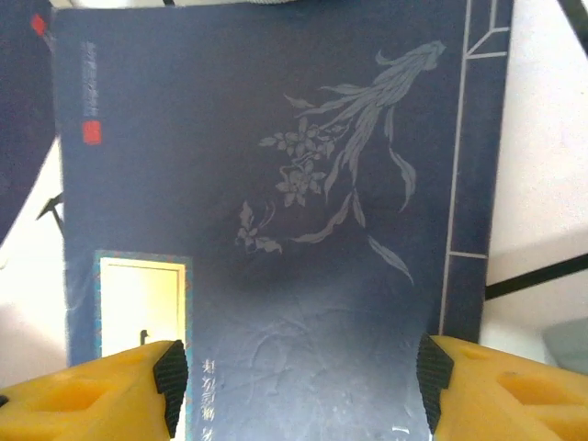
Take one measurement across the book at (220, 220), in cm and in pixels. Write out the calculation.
Real size ≈ 12.9 cm
Edges: (64, 220), (490, 220)
Size in the image = 490 - 64 = 426 px
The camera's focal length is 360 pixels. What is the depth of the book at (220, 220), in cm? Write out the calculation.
Depth = focal length × real size / size in the image = 360 × 12.9 / 426 = 10.9 cm
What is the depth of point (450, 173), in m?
0.092
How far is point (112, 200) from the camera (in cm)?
11.6
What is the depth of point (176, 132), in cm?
10.7
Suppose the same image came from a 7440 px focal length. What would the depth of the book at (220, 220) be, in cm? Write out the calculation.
Depth = focal length × real size / size in the image = 7440 × 12.9 / 426 = 225.3 cm
